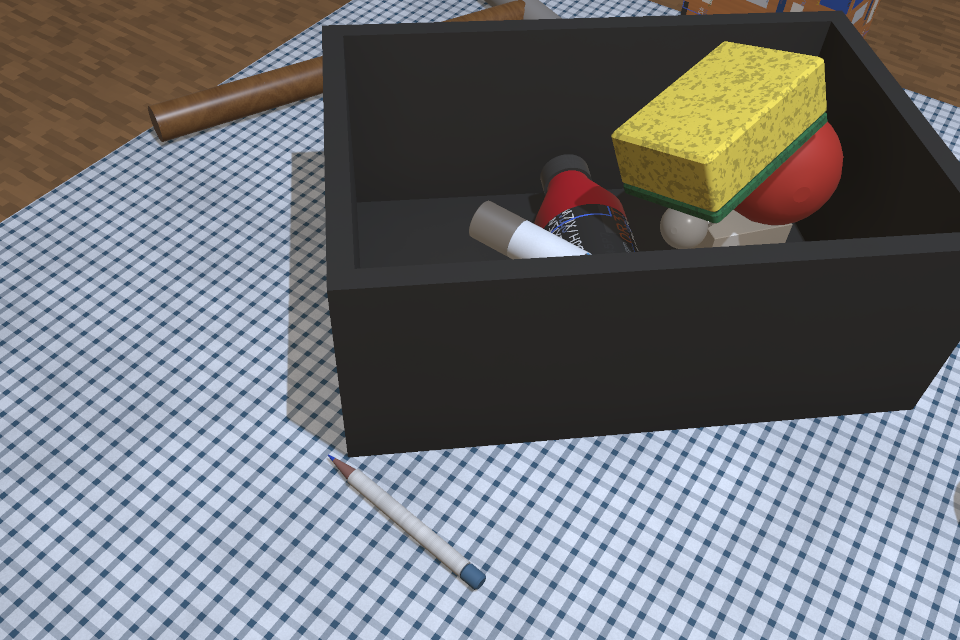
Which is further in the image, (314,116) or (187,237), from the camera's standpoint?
(314,116)

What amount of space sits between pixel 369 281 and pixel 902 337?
0.257 meters

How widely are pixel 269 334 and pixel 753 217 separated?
27.5cm

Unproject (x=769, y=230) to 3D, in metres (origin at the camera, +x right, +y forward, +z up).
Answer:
(0.166, 0.507, 0.051)

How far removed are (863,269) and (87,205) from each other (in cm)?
44.9

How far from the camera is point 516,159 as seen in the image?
55.1 cm

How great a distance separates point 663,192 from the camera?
432 mm

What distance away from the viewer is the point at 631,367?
41.2 cm

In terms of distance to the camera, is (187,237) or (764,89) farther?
(187,237)

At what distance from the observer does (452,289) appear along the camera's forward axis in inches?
14.06

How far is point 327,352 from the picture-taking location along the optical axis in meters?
0.482

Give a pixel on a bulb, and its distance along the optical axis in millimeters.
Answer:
[683,229], 469 millimeters

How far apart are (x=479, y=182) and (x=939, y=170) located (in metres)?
0.261

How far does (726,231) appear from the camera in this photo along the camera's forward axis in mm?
502

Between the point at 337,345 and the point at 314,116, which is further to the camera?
the point at 314,116

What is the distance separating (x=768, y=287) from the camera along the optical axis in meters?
0.382

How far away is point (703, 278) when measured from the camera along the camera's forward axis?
14.63 inches

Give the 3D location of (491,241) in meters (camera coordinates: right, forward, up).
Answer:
(0.006, 0.448, 0.040)
